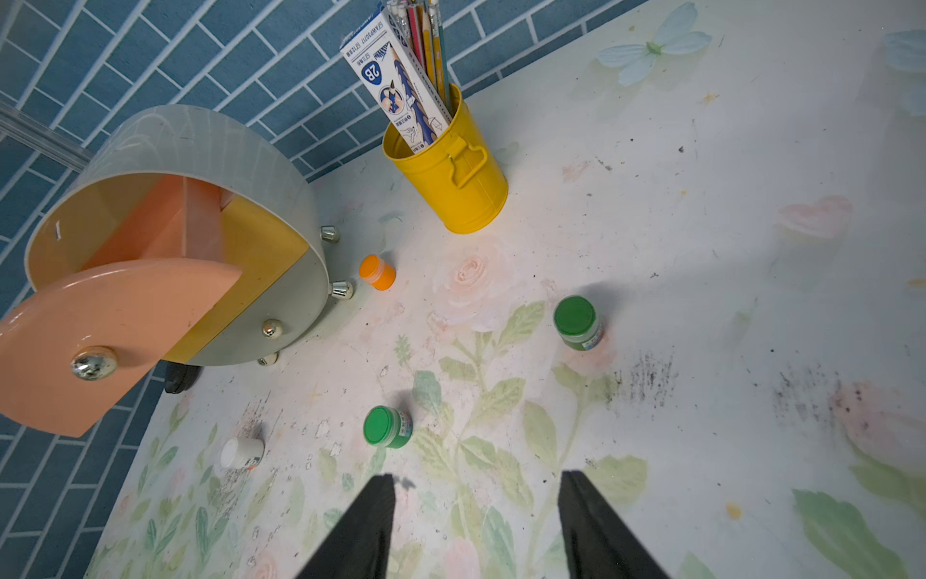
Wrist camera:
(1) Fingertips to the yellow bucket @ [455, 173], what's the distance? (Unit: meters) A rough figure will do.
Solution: 0.29 meters
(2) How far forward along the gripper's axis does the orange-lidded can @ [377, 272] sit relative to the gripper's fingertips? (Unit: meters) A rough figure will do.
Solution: 0.31 meters
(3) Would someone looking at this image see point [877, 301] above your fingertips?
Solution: Yes
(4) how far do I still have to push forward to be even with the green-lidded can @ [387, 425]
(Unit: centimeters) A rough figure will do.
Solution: 16 centimeters
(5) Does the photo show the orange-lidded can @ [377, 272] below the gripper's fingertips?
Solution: No
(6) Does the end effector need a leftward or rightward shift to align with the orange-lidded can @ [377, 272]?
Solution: Left
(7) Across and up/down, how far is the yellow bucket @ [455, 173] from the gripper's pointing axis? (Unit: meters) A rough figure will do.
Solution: 0.02 meters left, 0.05 meters up
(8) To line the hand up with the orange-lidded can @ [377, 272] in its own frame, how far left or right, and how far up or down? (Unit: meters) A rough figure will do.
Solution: 0.12 meters left, 0.06 meters down
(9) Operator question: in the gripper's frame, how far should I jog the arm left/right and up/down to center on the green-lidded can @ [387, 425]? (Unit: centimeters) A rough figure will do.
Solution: 8 centimeters left, 14 centimeters down
